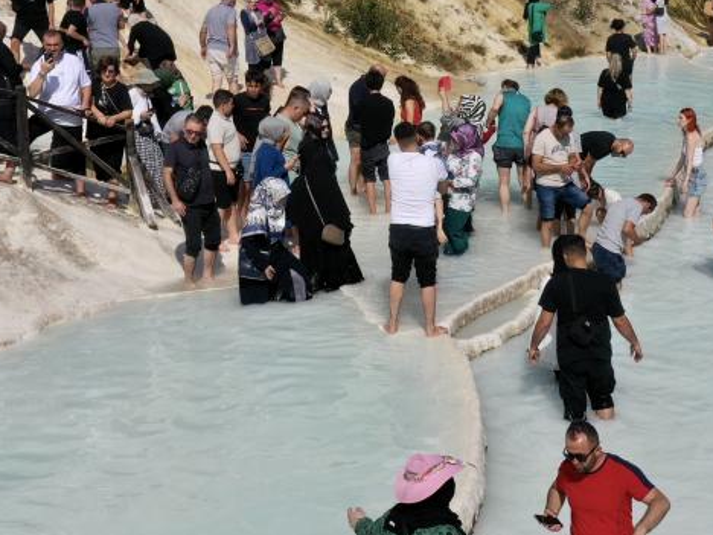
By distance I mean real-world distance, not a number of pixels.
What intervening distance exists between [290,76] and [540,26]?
5828 millimetres

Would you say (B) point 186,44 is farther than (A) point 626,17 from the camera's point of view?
No

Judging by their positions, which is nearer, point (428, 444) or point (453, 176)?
point (428, 444)

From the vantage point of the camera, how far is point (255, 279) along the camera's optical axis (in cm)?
1128

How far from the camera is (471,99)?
1342cm

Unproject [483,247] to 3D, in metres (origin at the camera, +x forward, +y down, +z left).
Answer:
(13.16, -0.18, -1.16)

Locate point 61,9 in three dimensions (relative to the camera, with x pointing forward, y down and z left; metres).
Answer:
(17.89, -3.12, 3.54)

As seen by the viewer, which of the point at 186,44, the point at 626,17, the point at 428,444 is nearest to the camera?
the point at 428,444

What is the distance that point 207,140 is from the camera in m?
12.1

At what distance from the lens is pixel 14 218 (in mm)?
11772

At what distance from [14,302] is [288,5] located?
12115mm

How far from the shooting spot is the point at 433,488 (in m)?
5.97

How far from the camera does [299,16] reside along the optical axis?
22.0 m

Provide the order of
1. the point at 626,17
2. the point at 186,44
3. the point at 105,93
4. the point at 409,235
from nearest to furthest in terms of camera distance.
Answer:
the point at 409,235 → the point at 105,93 → the point at 186,44 → the point at 626,17

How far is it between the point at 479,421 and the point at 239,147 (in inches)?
185

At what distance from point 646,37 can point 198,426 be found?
1938cm

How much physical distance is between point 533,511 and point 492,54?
16834mm

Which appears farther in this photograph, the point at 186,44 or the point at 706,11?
the point at 706,11

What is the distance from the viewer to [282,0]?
2213cm

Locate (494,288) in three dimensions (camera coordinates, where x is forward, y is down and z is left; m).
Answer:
(11.76, 0.17, -1.13)

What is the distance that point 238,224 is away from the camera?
42.6ft

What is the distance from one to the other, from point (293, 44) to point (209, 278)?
8.95 metres

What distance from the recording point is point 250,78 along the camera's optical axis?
1305 cm
